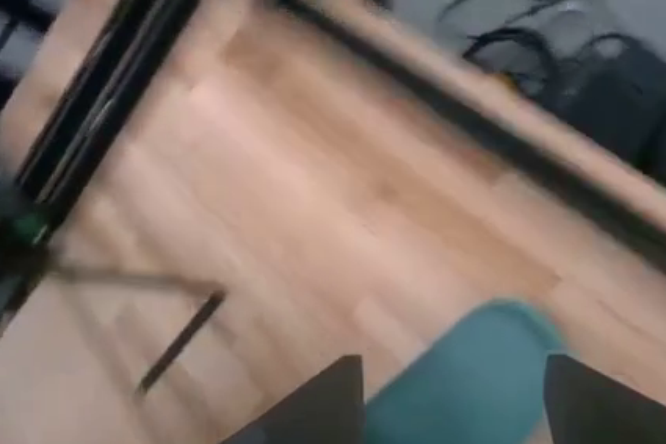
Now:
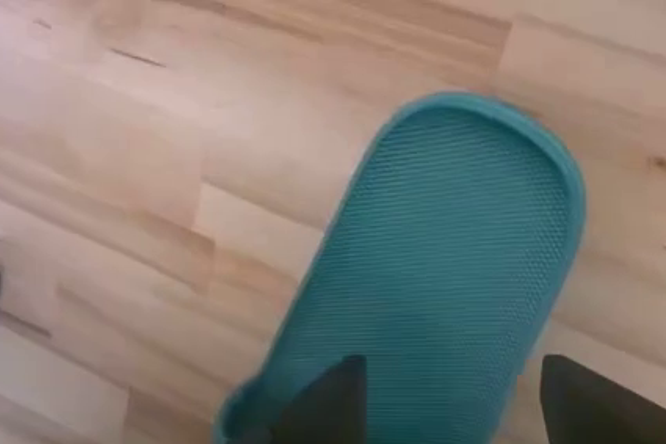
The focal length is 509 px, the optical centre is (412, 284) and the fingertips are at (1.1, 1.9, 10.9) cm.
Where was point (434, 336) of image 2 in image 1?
[468, 422]
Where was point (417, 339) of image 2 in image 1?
[458, 421]
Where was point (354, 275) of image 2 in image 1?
[437, 374]
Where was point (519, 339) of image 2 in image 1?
[512, 440]
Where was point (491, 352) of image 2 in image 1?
[495, 441]
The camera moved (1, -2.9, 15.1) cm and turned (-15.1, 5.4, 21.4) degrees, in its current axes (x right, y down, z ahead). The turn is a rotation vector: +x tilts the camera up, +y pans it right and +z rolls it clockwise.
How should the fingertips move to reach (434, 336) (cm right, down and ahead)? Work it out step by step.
Match in image 1: (468, 422)
Lens distortion: small
With the camera's turn undone = (468, 422) rotated by (15.1, -5.4, -21.4) degrees = (440, 267)
Shift in y = 267 − 336 = -69 px
Pixels from centre = 267 − 284 = -17 px
Depth = (focal length × move down − pixels from centre × move ahead) ÷ shift = (509 × (-2.9) − (-17) × 15.1) ÷ (-69) = (-1476.1 − (-256.7)) ÷ (-69) = -1219.4 ÷ (-69) = 17.7 cm
Right of the camera = (x − centre x) × depth ÷ focal length = (434 − 412) × 17.7 ÷ 509 = 0.8 cm
Down from the camera = (y − centre y) × depth ÷ focal length = (336 − 284) × 17.7 ÷ 509 = 1.8 cm
Offset = (right, down, depth) − fingertips = (0.8, 1.8, 17.7) − (1.1, 1.9, 10.9) = (-0.3, -0.1, 6.8) cm
Would the fingertips close on that exact spot? no
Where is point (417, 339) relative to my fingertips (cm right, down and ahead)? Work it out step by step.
Match in image 1: (458, 421)
Lens distortion: small
With the camera's turn undone = (458, 421) rotated by (15.1, -5.4, -21.4) degrees = (431, 270)
Shift in y = 270 − 339 = -69 px
Pixels from centre = 270 − 284 = -14 px
Depth = (focal length × move down − pixels from centre × move ahead) ÷ shift = (509 × (-2.9) − (-14) × 15.1) ÷ (-69) = (-1476.1 − (-211.4)) ÷ (-69) = -1264.7 ÷ (-69) = 18.3 cm
Right of the camera = (x − centre x) × depth ÷ focal length = (417 − 412) × 18.3 ÷ 509 = 0.2 cm
Down from the camera = (y − centre y) × depth ÷ focal length = (339 − 284) × 18.3 ÷ 509 = 2.0 cm
Offset = (right, down, depth) − fingertips = (0.2, 2.0, 18.3) − (1.1, 1.9, 10.9) = (-0.9, 0.1, 7.4) cm
Would the fingertips close on that exact spot? no
